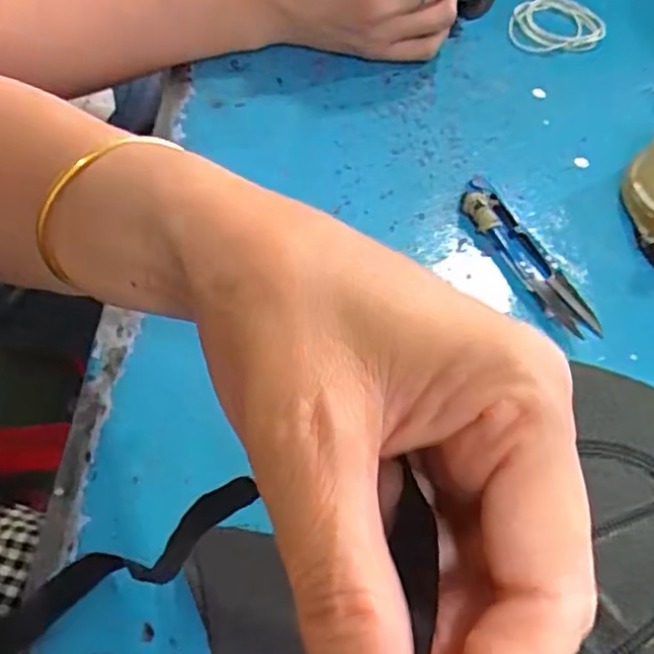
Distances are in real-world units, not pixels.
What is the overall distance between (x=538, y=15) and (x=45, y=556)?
47.8 centimetres

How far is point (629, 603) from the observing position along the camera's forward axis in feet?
0.73

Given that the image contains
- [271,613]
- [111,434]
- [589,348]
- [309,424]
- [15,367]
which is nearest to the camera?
[309,424]

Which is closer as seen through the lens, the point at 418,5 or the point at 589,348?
the point at 589,348

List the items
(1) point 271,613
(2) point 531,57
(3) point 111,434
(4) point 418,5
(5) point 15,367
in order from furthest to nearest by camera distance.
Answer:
(5) point 15,367 > (2) point 531,57 > (4) point 418,5 > (3) point 111,434 > (1) point 271,613

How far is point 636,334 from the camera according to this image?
30.2 cm

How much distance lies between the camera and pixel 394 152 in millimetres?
382

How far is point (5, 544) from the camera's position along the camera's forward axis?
0.36 meters

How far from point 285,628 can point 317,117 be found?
11.94 inches

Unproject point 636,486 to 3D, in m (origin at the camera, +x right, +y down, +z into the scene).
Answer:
(0.124, 0.064, 0.253)

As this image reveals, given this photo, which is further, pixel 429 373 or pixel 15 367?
pixel 15 367

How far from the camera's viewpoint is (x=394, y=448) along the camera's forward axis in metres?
0.13

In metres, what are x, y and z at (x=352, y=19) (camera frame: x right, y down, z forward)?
(0.016, -0.192, 0.388)

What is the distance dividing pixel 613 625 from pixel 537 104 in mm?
312

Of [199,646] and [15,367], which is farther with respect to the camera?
[15,367]

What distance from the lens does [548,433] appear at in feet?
0.38

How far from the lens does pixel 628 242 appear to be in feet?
1.11

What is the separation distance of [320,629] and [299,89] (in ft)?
1.19

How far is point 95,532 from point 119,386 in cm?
6.5

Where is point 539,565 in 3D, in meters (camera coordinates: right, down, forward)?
(0.037, 0.042, 0.110)

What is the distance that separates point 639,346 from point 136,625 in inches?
9.77

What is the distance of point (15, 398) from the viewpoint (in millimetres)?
1046

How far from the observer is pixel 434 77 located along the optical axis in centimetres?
42.1
